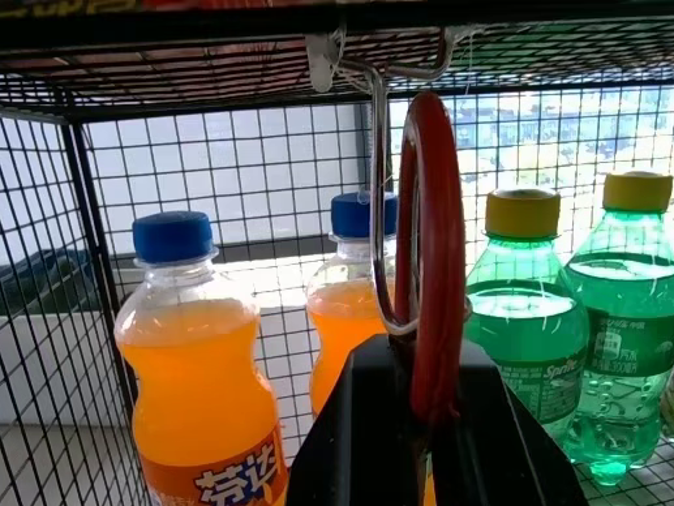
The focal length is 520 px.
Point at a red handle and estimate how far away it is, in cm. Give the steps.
Position in the image: (430, 176)
Edge pixels: (430, 93), (430, 420)
Span in pixels = 420 - 93 = 327 px
True span ~ 4.1 cm
Distance = focal length * true span / span in pixels = 520 * 4.1 / 327 = 6.5 cm
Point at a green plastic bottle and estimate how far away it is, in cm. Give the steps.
Position in the image: (623, 273)
Edge pixels: (625, 474), (627, 174)
Span in pixels = sqrt((627 - 625)**2 + (474 - 174)**2) = 300 px
True span ~ 15.8 cm
Distance = focal length * true span / span in pixels = 520 * 15.8 / 300 = 27.4 cm
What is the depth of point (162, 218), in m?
0.204
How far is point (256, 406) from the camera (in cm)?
22.1
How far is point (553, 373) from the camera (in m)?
0.217
